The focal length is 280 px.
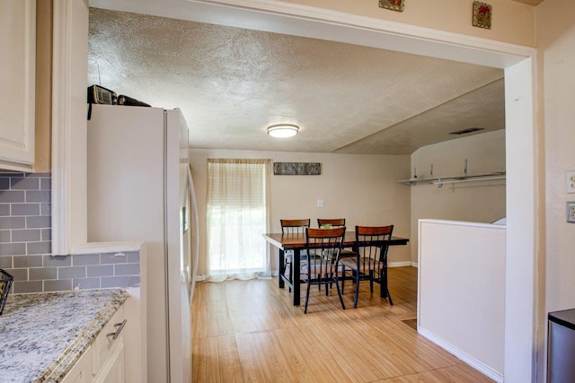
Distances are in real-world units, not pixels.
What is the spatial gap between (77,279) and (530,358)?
2.26m

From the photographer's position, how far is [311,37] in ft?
4.18

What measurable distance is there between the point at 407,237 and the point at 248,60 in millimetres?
4773

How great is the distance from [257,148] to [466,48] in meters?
3.46

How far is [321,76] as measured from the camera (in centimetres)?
191

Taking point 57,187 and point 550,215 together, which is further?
point 550,215

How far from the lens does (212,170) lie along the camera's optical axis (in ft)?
14.7

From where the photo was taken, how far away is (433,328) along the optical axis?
2.51 metres

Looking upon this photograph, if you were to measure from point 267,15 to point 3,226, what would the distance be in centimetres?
129

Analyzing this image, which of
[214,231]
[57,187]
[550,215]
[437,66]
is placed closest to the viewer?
[57,187]

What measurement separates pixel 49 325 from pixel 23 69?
33.4 inches

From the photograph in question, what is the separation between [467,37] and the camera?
136 cm

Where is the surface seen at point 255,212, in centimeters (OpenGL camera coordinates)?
(-53, -34, -464)

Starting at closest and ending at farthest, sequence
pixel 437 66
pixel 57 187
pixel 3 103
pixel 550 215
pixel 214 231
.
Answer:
pixel 3 103 < pixel 57 187 < pixel 550 215 < pixel 437 66 < pixel 214 231

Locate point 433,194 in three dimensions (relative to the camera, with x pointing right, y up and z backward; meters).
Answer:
(2.52, -0.05, -4.85)

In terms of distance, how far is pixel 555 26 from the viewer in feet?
4.74

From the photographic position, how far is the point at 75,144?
1.11 meters

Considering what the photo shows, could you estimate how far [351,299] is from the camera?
356 centimetres

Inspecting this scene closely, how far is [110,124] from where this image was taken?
1320 millimetres

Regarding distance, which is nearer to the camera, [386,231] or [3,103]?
[3,103]

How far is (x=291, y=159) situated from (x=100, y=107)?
3.69 metres

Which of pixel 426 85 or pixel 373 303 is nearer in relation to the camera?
pixel 426 85

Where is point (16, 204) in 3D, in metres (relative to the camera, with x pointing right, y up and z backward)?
(-1.02, -0.05, -1.05)
